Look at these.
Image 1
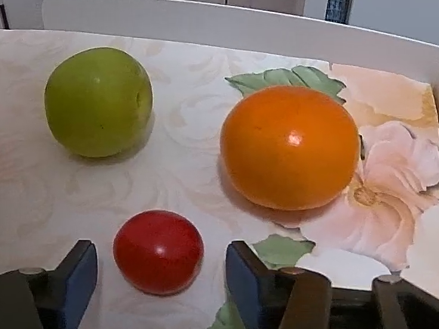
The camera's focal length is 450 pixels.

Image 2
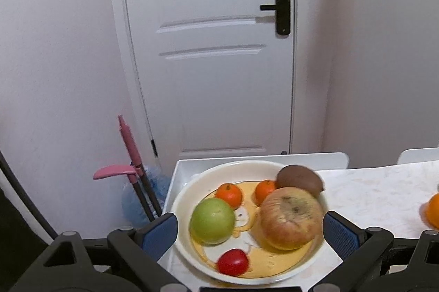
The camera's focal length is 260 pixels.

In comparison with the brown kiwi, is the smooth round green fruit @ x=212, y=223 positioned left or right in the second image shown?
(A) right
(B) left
B
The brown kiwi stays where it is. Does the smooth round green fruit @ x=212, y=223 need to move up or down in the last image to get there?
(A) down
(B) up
B
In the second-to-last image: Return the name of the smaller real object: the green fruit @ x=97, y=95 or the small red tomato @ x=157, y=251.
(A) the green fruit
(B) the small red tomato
B
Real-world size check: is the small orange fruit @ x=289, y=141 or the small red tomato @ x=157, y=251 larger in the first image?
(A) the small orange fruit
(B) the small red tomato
A
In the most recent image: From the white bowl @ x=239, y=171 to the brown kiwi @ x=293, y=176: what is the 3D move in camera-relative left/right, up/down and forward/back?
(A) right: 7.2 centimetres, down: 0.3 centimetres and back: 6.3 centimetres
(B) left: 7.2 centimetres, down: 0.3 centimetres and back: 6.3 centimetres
A
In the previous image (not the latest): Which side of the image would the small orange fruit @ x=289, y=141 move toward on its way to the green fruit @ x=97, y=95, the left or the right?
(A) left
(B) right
A
